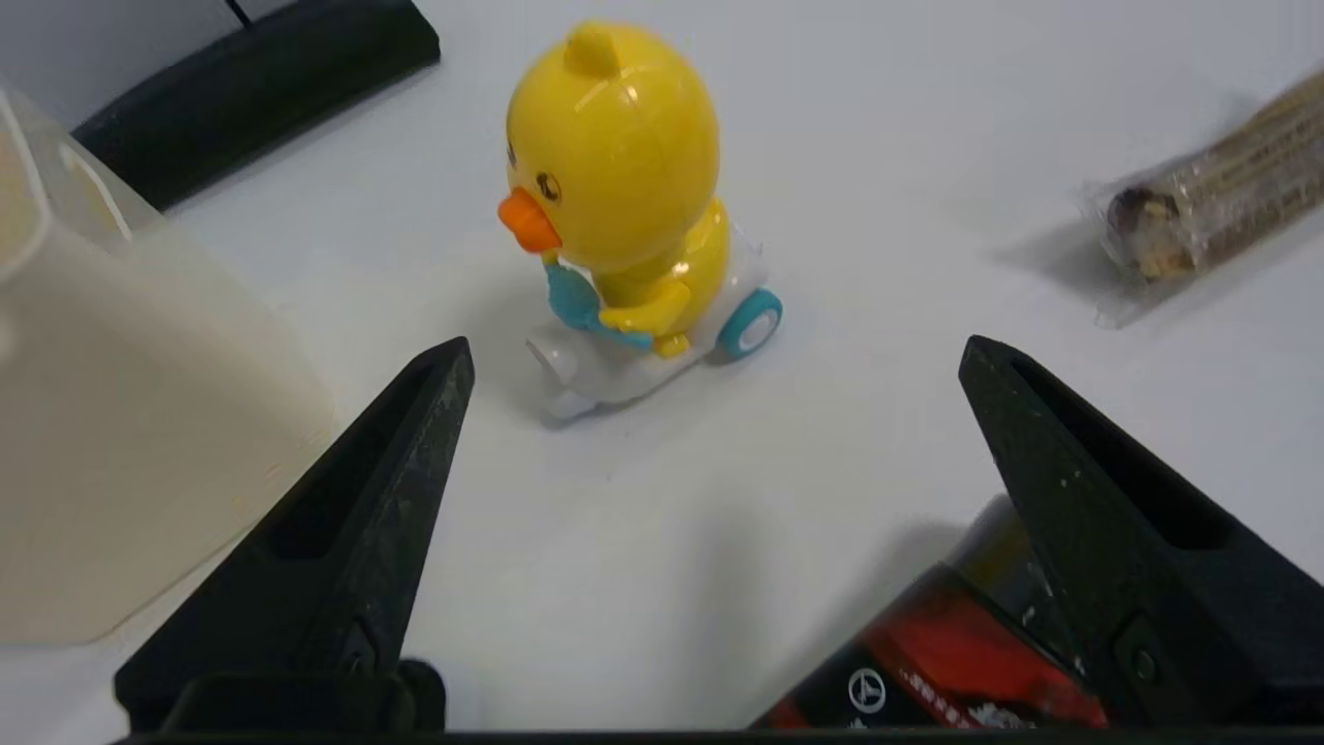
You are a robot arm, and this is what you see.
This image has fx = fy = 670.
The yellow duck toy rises thirteen centimetres from the tabletop.
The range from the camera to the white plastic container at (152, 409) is eighteen centimetres.
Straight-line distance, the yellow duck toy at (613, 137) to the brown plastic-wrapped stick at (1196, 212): eighteen centimetres.
